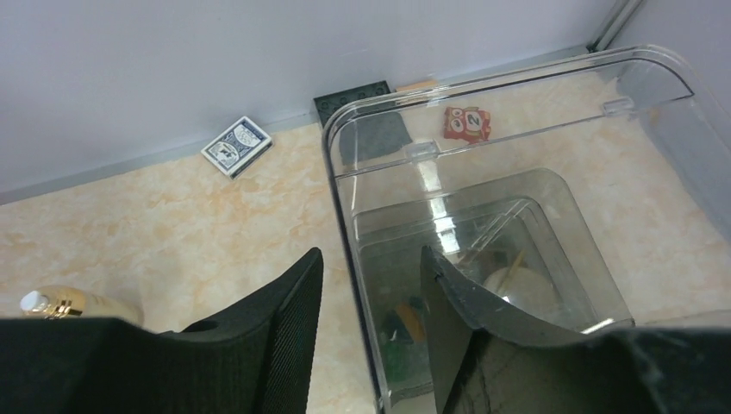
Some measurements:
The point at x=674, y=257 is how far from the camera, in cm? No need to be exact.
53 centimeters
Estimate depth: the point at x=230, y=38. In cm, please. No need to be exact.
47 centimeters
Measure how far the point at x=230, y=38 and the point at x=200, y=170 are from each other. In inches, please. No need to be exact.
8 inches
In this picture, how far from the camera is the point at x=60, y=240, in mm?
524 millimeters
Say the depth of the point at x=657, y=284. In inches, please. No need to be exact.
20 inches
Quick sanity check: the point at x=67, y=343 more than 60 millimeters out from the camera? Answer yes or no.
No
